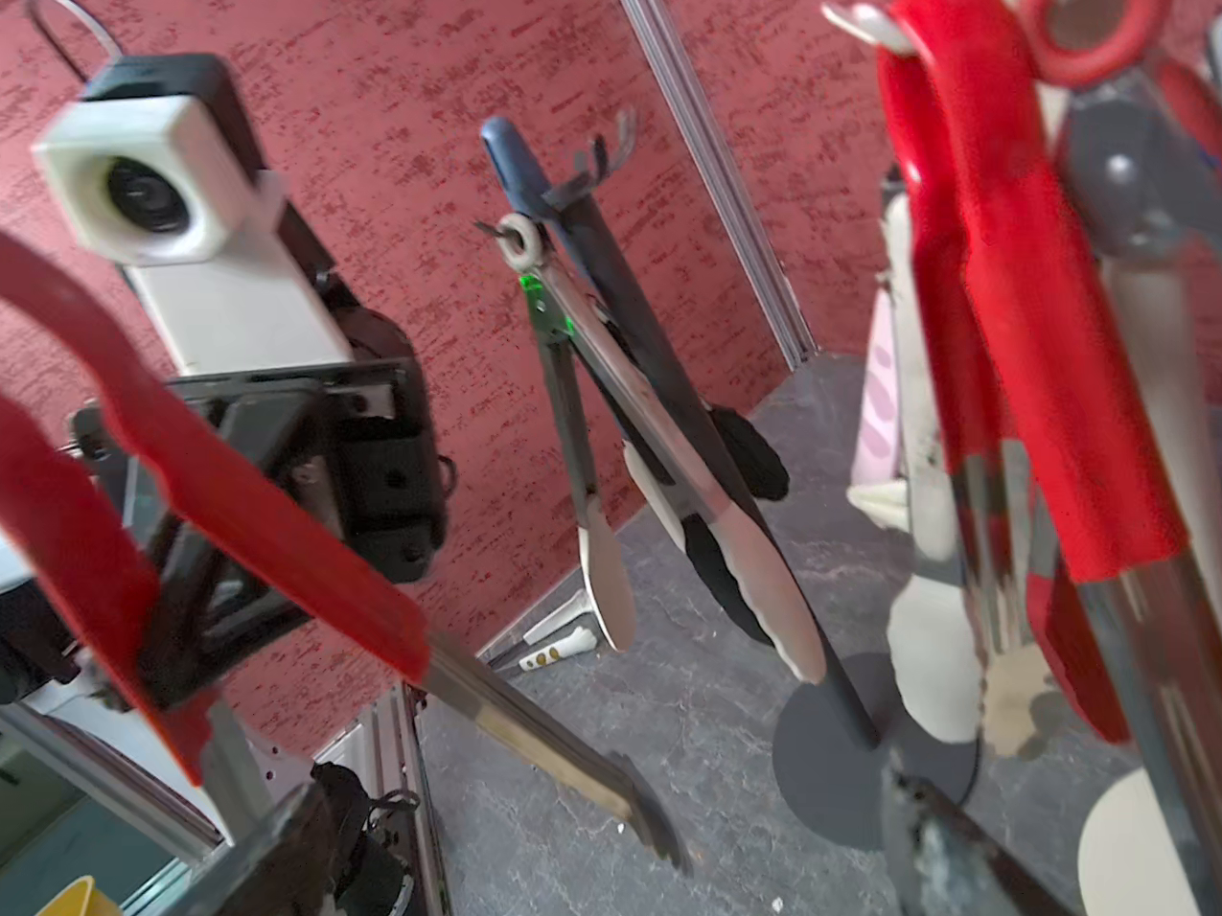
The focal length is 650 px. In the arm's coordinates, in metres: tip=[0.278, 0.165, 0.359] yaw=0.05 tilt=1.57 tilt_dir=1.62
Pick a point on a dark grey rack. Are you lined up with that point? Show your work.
Dark grey rack: at (827, 750)
Where the gripper would land if lowered straight down: below the picture
Error right in the picture: about -0.013 m
Error up in the picture: about 0.271 m
Picture right, in the arm's axes = (cos(yaw), sin(yaw)) = (cos(0.05), sin(0.05)) = (0.999, 0.050)
Picture up, in the arm's axes = (-sin(yaw), cos(yaw)) = (-0.050, 0.999)
Move = error right * picture right + error up * picture up = -0.013 * (0.999, 0.050) + 0.271 * (-0.050, 0.999) = (-0.027, 0.270) m
New position = tip + move = (0.278, 0.165) + (-0.027, 0.270) = (0.251, 0.435) m
Length of the move = sqrt((-0.027)^2 + 0.270^2) = 0.271 m
Lined up (within 0.02 m)? 0.271 >= 0.02, so no
